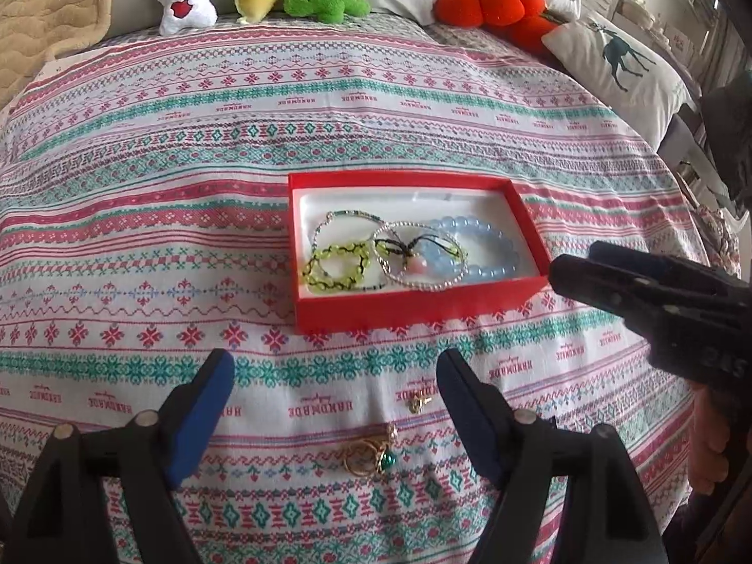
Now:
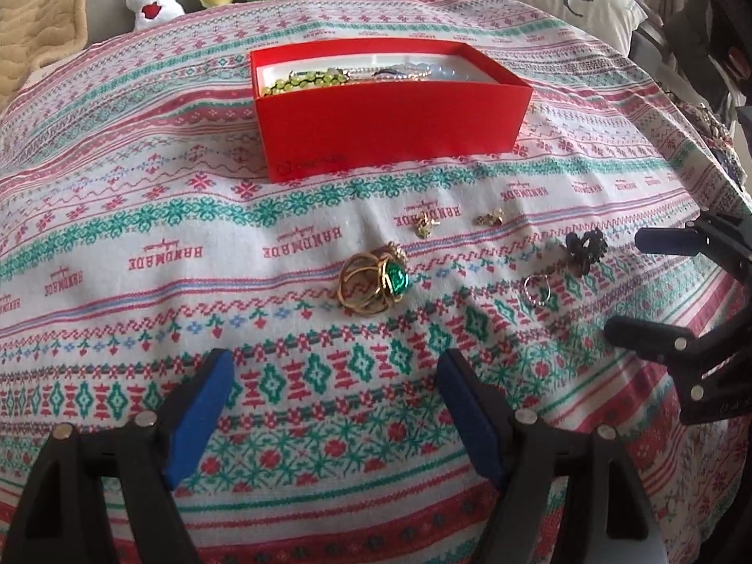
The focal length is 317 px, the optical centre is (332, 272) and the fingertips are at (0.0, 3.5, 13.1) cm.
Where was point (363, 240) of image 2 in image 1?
[368, 413]
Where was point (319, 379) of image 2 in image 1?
[323, 514]
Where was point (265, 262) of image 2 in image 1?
[290, 421]
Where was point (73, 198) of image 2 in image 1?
[103, 311]
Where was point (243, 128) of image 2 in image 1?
[271, 245]
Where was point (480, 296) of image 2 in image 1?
[441, 468]
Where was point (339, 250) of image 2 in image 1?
[349, 419]
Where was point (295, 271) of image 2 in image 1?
[313, 433]
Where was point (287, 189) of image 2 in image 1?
[312, 351]
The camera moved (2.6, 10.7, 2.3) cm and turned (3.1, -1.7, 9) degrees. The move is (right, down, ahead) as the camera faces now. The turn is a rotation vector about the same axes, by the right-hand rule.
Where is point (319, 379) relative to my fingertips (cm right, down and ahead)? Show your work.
Match in image 1: (323, 514)
Lens distortion: too large to triangulate
Depth ~ 11.2 cm
Right of the camera = (x - centre x) * depth / focal length = (319 - 332) * 11.2 / 317 = -0.5 cm
Down from the camera = (y - centre y) * depth / focal length = (379 - 272) * 11.2 / 317 = 3.8 cm
Offset = (right, down, depth) - fingertips = (-0.5, 3.8, 11.2) - (0.0, 3.5, 13.1) = (-0.5, 0.3, -1.9) cm
Between the fingers? yes
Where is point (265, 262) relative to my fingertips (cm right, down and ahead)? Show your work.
Match in image 1: (290, 421)
Lens distortion: too large to triangulate
Depth ~ 14.6 cm
Right of the camera = (x - centre x) * depth / focal length = (265 - 332) * 14.6 / 317 = -3.1 cm
Down from the camera = (y - centre y) * depth / focal length = (262 - 272) * 14.6 / 317 = -0.5 cm
Offset = (right, down, depth) - fingertips = (-3.1, -0.5, 14.6) - (0.0, 3.5, 13.1) = (-3.1, -4.0, 1.5) cm
Between the fingers? no
